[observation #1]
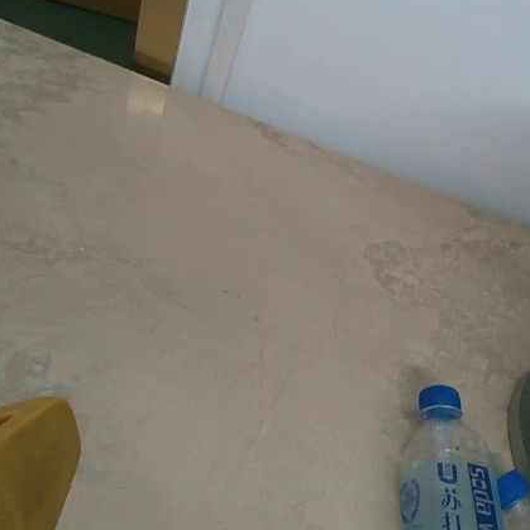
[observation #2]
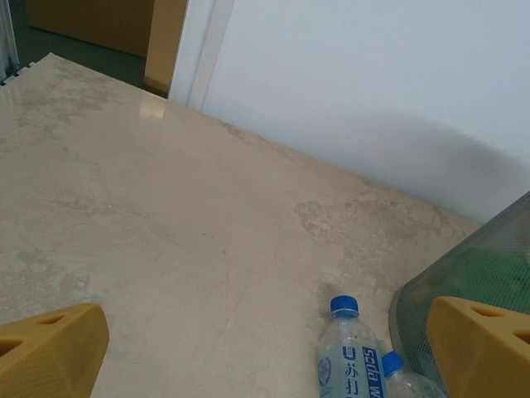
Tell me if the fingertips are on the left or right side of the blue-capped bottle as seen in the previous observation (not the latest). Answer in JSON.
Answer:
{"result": "left"}
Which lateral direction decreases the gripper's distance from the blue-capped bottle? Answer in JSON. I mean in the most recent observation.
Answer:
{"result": "right"}
